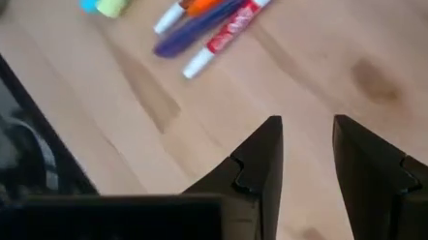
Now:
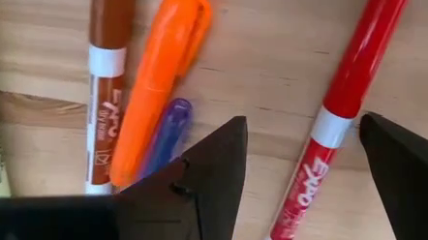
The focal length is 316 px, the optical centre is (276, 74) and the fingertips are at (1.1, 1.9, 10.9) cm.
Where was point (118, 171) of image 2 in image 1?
[194, 7]
